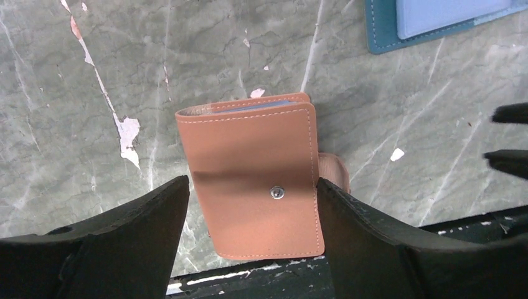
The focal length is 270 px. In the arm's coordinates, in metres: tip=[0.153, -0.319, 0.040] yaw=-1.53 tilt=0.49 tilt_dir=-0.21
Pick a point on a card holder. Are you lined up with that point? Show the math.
Card holder: pixel (249, 146)
Spot straight below the gripper: (252, 182)
Gap right in the picture ≈ -0.001 m
Gap up in the picture ≈ 0.022 m
Picture right, in the arm's axes = (cos(yaw), sin(yaw)) = (cos(-1.53), sin(-1.53)) = (0.041, -0.999)
Picture up, in the arm's axes = (-sin(yaw), cos(yaw)) = (0.999, 0.041)
Move = gap right · picture right + gap up · picture up = -0.001 · (0.041, -0.999) + 0.022 · (0.999, 0.041) = (0.022, 0.002) m
Target = tip + move = (0.153, -0.319) + (0.022, 0.002) = (0.175, -0.317) m
Length of the move = √(0.022² + 0.002²) = 0.022 m
Lined up (within 0.02 m)? 0.022 ≥ 0.02, so no
